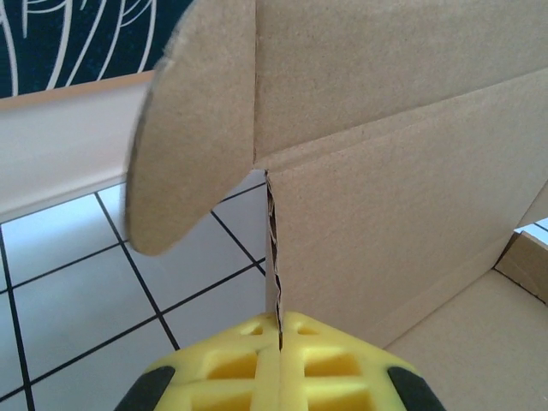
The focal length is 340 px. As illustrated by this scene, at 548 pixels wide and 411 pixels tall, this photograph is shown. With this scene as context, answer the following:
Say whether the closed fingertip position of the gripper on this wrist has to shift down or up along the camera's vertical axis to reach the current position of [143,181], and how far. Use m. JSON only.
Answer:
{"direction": "up", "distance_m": 0.039}

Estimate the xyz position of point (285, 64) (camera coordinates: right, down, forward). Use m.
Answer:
(0.003, -0.031, 0.074)

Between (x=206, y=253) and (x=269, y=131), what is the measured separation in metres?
0.276

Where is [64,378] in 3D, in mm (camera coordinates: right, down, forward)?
(-153, 126, 247)

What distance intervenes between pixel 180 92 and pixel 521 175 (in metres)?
0.242

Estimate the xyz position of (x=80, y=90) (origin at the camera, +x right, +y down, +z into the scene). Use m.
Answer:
(-0.213, -0.130, 0.373)

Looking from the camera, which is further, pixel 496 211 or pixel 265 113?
pixel 496 211

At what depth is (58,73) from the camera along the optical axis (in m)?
0.353

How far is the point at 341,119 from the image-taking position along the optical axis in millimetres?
95

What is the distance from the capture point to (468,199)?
0.631 feet

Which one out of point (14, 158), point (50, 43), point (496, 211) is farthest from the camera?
point (14, 158)

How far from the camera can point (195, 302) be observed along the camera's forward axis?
298 millimetres

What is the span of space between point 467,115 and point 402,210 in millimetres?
46

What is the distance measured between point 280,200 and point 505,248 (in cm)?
31.2

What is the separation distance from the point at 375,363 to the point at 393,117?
0.249 ft

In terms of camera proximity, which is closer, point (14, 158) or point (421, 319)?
point (421, 319)

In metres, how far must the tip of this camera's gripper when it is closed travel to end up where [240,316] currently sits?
0.208

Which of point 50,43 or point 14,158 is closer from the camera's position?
point 50,43

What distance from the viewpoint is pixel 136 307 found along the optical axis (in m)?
0.293

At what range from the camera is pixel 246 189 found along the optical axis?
0.419 m

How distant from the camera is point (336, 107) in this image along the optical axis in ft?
0.299

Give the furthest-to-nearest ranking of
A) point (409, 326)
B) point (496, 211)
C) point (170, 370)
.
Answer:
point (409, 326) > point (496, 211) > point (170, 370)

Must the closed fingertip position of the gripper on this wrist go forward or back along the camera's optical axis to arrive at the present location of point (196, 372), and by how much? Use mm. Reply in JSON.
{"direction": "back", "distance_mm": 30}

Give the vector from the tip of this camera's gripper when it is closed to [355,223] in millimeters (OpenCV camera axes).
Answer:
(32, -28, 40)

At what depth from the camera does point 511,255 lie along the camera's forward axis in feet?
1.035

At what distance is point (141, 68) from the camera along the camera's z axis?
399mm

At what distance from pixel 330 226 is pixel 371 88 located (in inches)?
1.98
